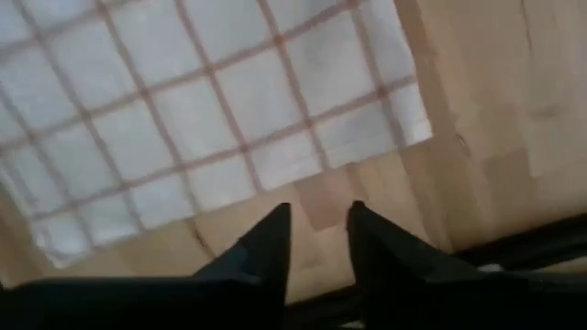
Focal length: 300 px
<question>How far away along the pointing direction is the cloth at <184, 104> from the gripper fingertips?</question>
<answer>Looking down the gripper's axis, the fingertips are behind the cloth at <184, 104> by 139 millimeters.</answer>
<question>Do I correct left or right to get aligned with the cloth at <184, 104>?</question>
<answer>To grasp the cloth at <184, 104>, the jaws have to slide left.</answer>
